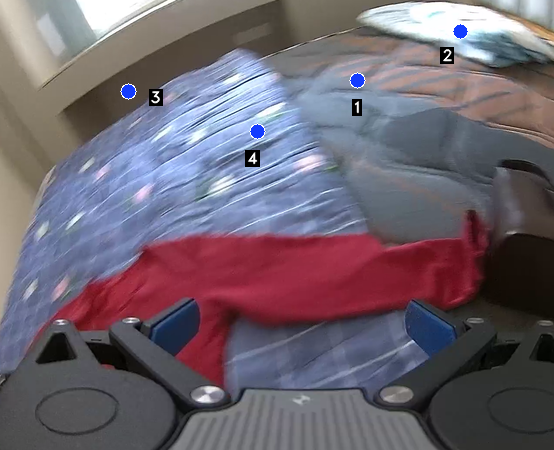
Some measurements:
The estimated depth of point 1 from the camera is seventy-eight centimetres.
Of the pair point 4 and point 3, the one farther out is point 3.
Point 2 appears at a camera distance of sixty-nine centimetres.
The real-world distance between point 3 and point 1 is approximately one hundred sixty-three centimetres.
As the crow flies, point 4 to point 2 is sixty-six centimetres.
